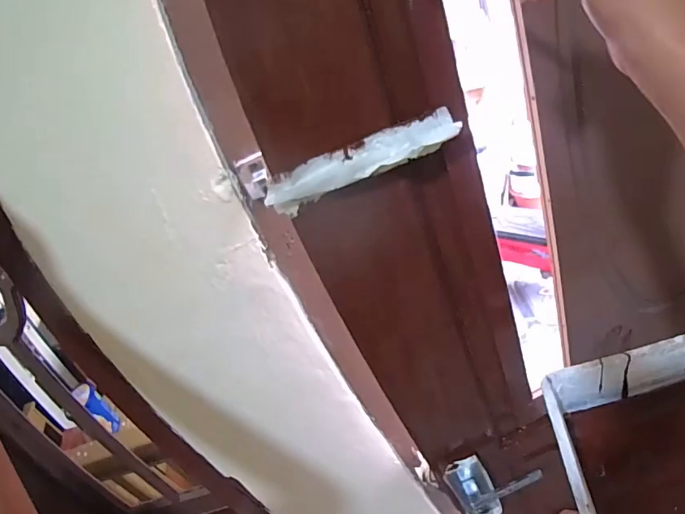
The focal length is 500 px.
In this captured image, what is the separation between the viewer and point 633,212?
47.8 cm

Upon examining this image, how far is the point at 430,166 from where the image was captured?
40.0cm

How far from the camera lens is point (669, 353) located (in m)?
0.442

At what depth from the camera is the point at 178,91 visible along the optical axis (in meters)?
0.384

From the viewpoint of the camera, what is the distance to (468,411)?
0.579 meters

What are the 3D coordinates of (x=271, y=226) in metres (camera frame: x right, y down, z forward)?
(-0.068, -0.028, 0.469)

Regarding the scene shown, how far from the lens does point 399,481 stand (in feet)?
2.356

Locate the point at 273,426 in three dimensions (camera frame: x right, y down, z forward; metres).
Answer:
(-0.098, 0.210, 0.613)

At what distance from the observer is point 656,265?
0.523 metres

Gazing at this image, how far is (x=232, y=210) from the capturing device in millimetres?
451

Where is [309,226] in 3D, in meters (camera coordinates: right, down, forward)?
(-0.027, -0.024, 0.406)

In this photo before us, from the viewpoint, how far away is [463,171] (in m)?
0.409
